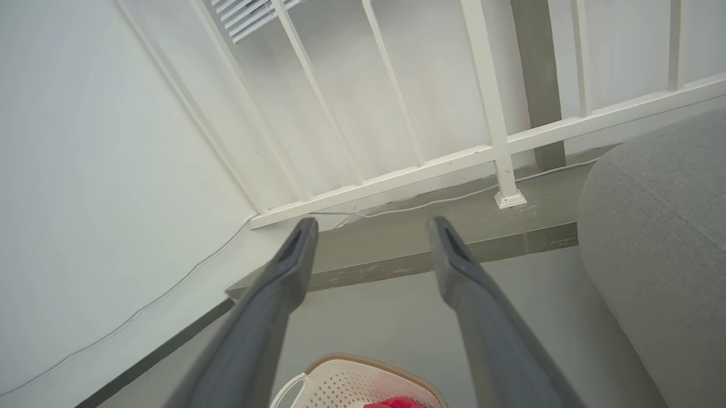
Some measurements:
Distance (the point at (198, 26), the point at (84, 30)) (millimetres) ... 282
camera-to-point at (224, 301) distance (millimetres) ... 1013
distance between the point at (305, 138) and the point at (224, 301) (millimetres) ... 672
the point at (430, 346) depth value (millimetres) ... 591
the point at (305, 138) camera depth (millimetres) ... 1039
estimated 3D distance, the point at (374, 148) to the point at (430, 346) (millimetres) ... 677
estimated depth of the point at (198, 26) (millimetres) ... 800
